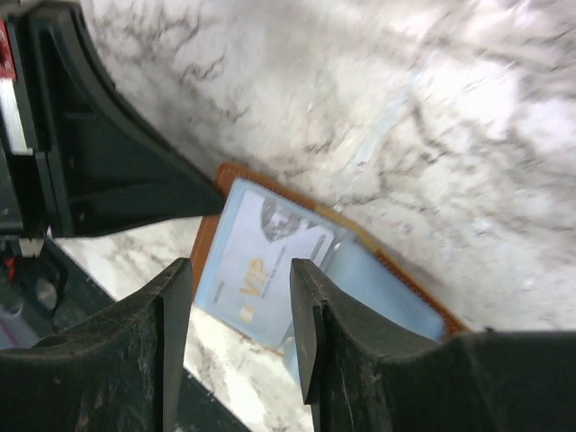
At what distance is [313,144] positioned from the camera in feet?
0.677

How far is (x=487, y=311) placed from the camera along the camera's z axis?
18.9cm

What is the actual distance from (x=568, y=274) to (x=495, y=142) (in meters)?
0.064

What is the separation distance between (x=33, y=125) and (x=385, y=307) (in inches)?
6.70

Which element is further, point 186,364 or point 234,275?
point 186,364

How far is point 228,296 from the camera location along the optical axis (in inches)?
9.45

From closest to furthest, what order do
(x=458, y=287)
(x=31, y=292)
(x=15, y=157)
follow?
(x=15, y=157)
(x=458, y=287)
(x=31, y=292)

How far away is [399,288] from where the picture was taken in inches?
7.63

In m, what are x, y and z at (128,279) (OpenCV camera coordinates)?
(-0.128, 0.051, 0.303)

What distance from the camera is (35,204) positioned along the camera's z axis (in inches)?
6.48

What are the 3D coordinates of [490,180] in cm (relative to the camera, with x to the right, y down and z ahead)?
(8.7, -1.5, 17.5)

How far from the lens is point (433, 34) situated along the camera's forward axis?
0.171 m

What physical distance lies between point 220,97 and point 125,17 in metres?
0.087

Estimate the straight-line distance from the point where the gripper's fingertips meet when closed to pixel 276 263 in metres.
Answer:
0.074

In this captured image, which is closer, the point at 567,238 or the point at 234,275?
the point at 567,238

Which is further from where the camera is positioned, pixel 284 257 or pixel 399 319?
pixel 284 257

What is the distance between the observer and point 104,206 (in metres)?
0.191

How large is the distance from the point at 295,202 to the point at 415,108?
0.249ft

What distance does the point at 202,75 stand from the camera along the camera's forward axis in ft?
0.740

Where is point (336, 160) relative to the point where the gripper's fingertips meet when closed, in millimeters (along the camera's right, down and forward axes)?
(42, -48, 55)

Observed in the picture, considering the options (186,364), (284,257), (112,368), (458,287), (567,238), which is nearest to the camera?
(112,368)

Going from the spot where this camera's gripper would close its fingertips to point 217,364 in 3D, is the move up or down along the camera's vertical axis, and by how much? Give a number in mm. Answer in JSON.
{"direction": "down", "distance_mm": 90}

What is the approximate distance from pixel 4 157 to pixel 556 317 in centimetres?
23.7

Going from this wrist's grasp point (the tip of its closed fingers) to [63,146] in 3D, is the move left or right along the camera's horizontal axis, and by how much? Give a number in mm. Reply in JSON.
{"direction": "left", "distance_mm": 78}

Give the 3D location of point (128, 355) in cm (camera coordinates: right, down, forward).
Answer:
(-3.0, 2.6, 7.1)

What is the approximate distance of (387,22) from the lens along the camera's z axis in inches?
6.97

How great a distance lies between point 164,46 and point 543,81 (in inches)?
7.73
